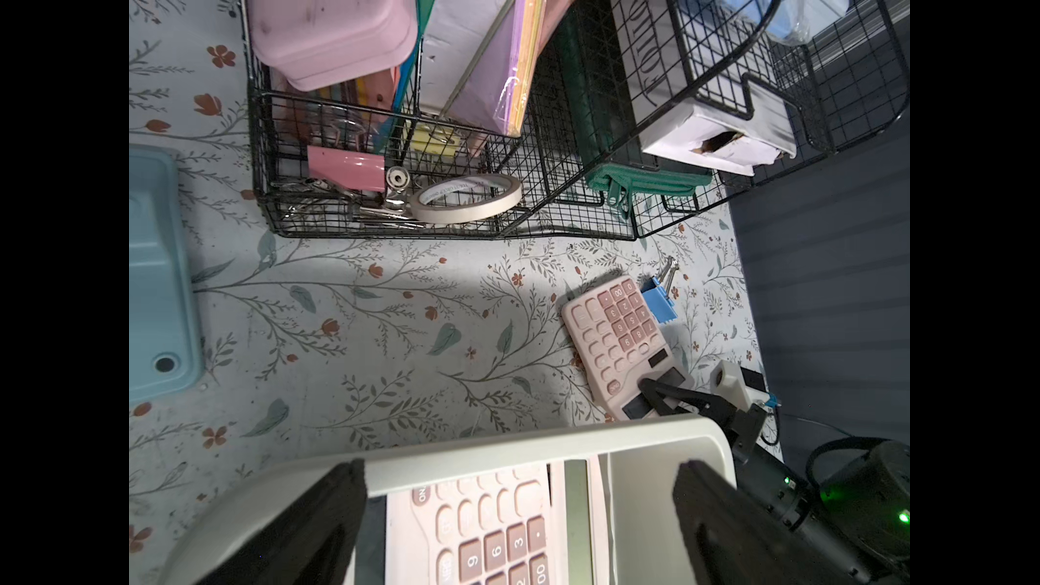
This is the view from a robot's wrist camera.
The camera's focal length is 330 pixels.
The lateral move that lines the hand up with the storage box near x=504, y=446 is 5 millimetres to the left.
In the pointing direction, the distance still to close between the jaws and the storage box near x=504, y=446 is 39 millimetres.
